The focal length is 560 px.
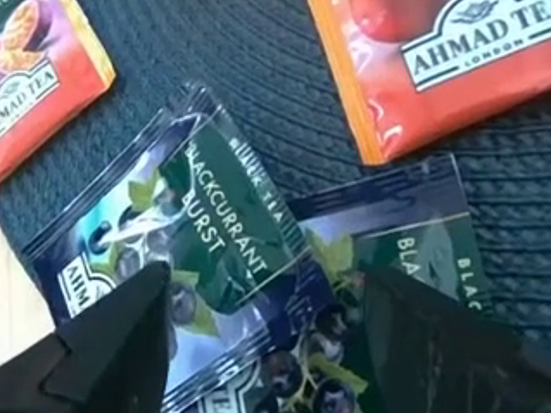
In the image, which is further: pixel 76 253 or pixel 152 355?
pixel 76 253

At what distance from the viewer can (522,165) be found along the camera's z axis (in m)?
0.117

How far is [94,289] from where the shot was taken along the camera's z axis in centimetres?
14.1

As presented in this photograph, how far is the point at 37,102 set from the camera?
0.545 ft

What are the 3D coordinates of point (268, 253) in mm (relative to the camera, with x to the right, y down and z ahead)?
(-2, 10, 124)

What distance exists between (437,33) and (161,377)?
0.090 metres

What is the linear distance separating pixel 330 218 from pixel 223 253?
0.025 m

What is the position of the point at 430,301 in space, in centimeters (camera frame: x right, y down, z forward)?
(2.4, 1.5, 9.1)

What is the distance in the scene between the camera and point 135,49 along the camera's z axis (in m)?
0.158

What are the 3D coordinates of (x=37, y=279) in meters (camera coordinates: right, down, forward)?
(-0.067, 0.020, 0.153)

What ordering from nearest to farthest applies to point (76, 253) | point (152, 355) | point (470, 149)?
point (152, 355), point (470, 149), point (76, 253)

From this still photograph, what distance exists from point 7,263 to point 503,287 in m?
0.134

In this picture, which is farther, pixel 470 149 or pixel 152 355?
pixel 470 149

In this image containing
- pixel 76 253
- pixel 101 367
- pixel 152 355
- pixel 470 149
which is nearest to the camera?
pixel 101 367

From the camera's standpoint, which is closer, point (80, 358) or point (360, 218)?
point (80, 358)

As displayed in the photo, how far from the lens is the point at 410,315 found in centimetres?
9.1

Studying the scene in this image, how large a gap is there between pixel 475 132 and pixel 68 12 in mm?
124

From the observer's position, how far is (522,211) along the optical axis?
0.376 feet

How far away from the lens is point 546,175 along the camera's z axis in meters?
0.114

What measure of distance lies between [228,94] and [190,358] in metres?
0.066

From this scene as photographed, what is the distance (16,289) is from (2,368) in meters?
0.108

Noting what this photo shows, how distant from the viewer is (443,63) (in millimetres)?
121

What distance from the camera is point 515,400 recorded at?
2.60 inches
